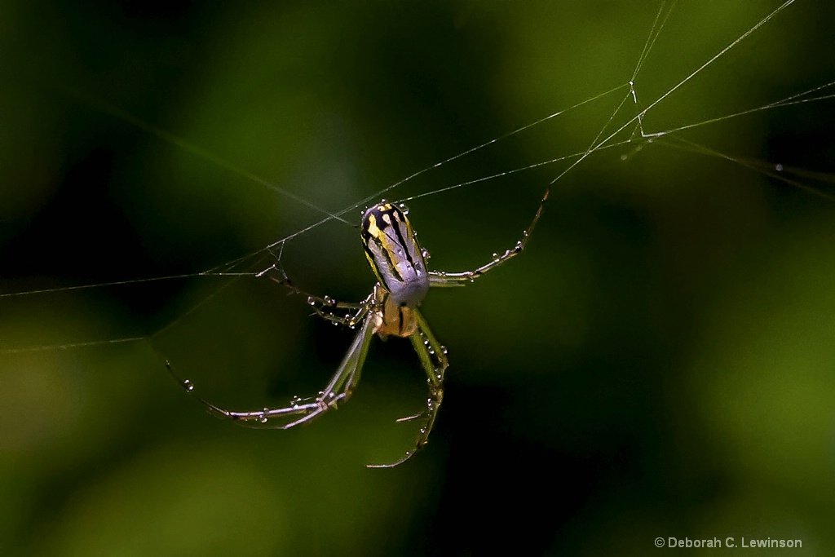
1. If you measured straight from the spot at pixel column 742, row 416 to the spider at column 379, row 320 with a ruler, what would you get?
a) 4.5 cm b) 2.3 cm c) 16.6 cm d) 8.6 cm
b) 2.3 cm
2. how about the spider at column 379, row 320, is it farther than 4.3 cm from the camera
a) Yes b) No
a) Yes
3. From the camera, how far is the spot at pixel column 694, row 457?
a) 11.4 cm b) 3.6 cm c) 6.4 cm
c) 6.4 cm
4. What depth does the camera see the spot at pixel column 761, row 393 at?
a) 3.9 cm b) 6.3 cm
b) 6.3 cm
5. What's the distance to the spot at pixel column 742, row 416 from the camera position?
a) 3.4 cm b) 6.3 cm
b) 6.3 cm
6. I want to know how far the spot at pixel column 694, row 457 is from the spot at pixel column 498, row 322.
1.4 cm
